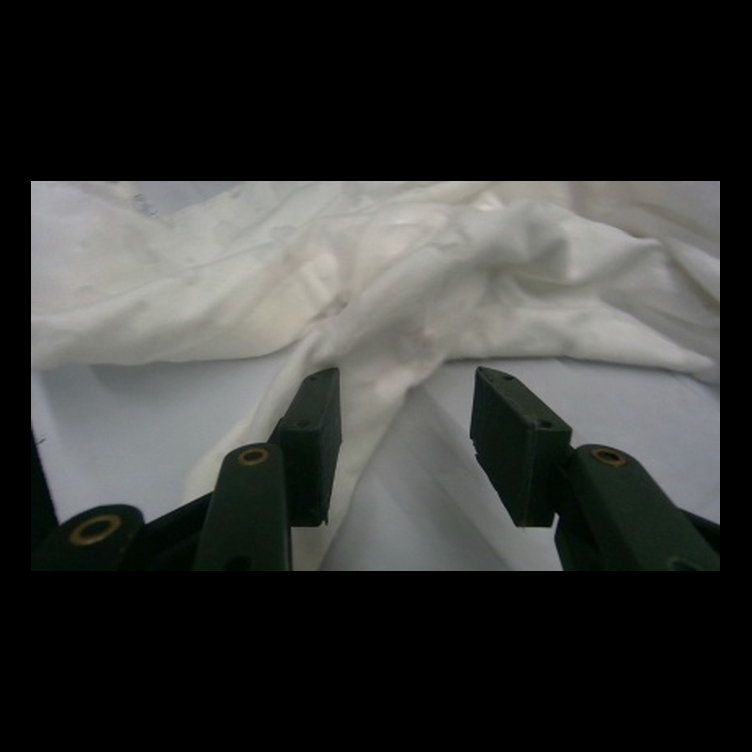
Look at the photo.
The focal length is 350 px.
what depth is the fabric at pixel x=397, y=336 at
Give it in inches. 4
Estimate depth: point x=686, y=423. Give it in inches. 5
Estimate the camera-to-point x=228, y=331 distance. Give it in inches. 4
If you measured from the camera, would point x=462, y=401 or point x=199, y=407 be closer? point x=462, y=401
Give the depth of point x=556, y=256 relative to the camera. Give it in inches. 5
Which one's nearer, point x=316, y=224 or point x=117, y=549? point x=117, y=549
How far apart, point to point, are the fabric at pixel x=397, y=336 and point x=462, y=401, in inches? 1
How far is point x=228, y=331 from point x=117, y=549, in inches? 3
